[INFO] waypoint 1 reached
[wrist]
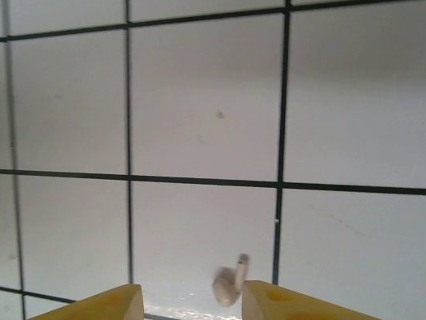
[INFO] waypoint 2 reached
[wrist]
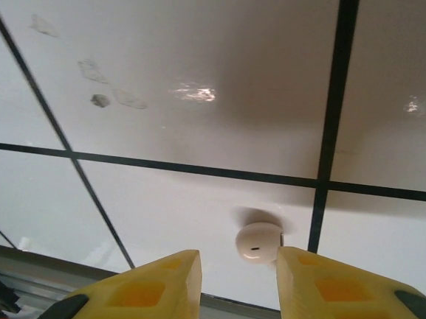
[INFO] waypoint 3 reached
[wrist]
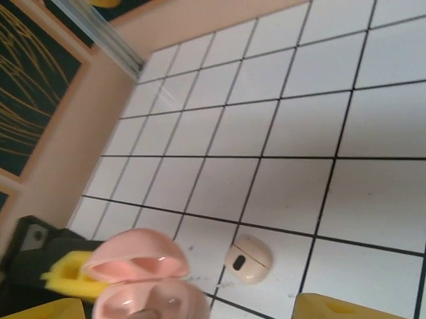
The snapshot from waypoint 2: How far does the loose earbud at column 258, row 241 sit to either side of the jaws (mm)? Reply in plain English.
I need to move sideways to line up with the loose earbud at column 258, row 241, and the move is 8 mm right.
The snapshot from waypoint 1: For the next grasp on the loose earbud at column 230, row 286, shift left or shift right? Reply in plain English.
The side of the gripper that the loose earbud at column 230, row 286 is on is the right.
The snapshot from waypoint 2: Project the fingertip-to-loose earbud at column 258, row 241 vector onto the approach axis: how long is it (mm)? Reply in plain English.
The forward offset of the loose earbud at column 258, row 241 from the gripper's fingertips along the gripper's axis is 14 mm.
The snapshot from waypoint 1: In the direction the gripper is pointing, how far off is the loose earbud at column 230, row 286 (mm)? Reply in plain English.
The forward offset of the loose earbud at column 230, row 286 from the gripper's fingertips along the gripper's axis is 88 mm.
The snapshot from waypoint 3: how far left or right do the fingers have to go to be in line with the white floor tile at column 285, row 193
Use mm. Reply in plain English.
With respect to the gripper tips, the lateral displacement of the white floor tile at column 285, row 193 is 129 mm right.
